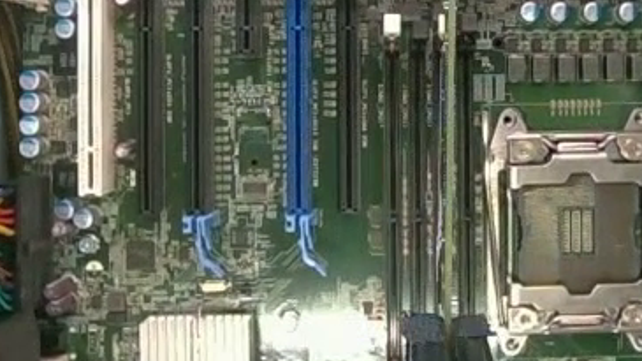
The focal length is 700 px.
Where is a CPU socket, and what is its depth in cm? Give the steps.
Pixel: (579, 238)
Edge pixels: (579, 132), (584, 329)
Span in the image = √((584 - 579)² + (329 - 132)²) = 197 px
Physical span ≈ 8.2 cm
Depth = focal length × physical span / span in the image = 700 × 8.2 / 197 = 29.1 cm
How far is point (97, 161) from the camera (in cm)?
27.2
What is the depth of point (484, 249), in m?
0.289
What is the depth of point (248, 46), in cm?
28.6
